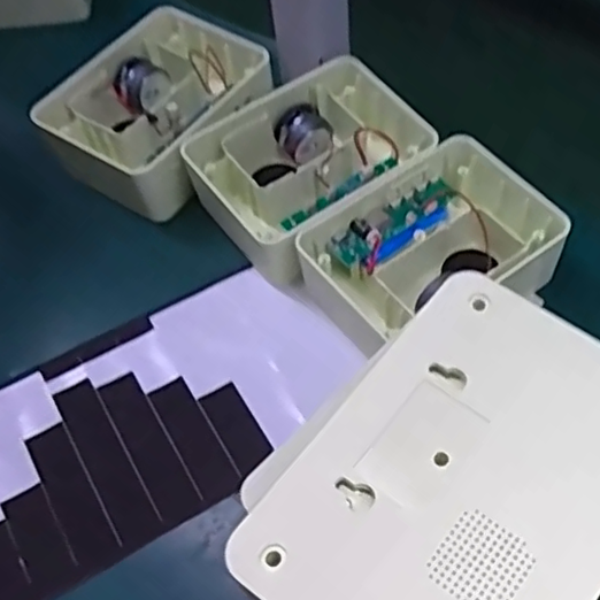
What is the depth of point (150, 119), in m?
0.49
